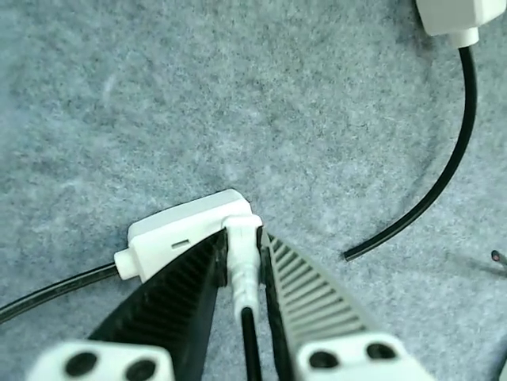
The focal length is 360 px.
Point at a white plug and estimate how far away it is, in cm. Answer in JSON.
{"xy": [161, 237], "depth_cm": 13.8}
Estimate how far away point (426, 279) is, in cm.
19.5
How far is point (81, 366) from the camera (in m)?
0.071
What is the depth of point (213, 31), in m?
0.134
